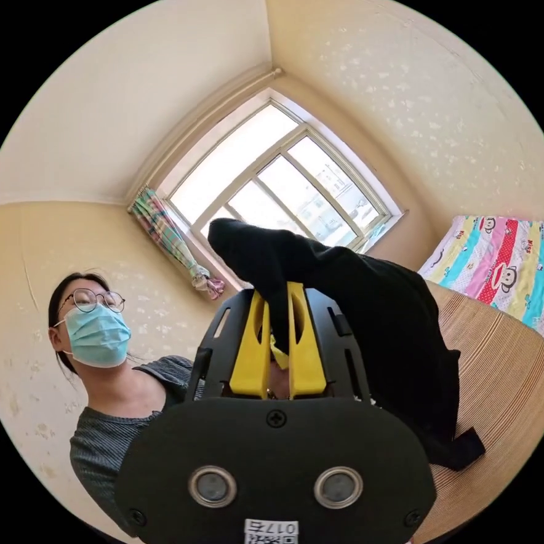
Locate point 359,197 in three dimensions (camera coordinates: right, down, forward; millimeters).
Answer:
(870, -759, 1538)

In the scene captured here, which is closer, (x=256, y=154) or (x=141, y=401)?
(x=141, y=401)

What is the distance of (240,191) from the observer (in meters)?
1.588

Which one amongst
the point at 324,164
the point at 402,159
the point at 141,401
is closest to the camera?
the point at 141,401

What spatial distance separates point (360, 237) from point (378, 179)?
1.882ft

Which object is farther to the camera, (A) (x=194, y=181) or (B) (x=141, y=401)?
(A) (x=194, y=181)

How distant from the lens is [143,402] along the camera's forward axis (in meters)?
0.222

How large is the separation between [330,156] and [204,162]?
131.1 cm

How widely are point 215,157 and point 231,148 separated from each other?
0.201 m

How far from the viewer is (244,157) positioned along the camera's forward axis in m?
1.551

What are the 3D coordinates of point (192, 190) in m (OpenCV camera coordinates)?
(-0.858, -0.904, 1.677)

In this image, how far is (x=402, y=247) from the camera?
1.333m

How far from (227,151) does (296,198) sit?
905mm

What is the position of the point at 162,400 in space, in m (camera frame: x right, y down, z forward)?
(-0.226, 0.256, 0.248)

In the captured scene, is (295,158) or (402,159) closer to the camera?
(402,159)

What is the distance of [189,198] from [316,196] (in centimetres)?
133.4

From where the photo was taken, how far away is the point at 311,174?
4.932 ft

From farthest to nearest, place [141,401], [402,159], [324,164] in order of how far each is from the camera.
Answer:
[324,164] → [402,159] → [141,401]

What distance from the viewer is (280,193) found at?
1568 mm

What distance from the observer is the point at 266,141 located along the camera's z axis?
149.7 cm

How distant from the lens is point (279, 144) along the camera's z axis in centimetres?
146.7

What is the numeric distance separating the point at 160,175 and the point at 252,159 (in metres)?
0.988

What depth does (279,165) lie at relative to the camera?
5.013 ft
